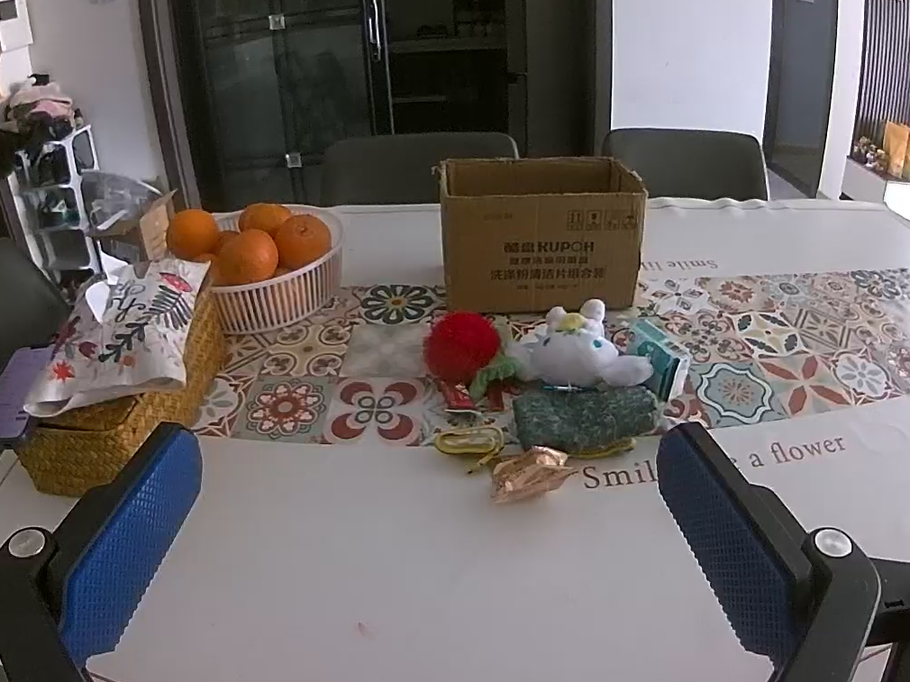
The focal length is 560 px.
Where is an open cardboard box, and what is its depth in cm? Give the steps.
Location: (544, 234)
Endpoints: (441, 233), (643, 233)
Span in pixels = 643 − 441 = 202 px
True span ≈ 23.3 cm
Distance = focal length × true span / span in pixels = 560 × 23.3 / 202 = 64.6 cm
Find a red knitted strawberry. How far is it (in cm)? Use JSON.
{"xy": [459, 345], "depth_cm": 52.6}
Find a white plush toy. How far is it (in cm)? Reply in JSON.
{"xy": [575, 352], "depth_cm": 50.4}
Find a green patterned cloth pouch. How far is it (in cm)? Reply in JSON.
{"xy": [583, 419], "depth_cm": 46.5}
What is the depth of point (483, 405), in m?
0.527
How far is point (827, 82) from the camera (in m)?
2.546
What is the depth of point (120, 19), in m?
1.610
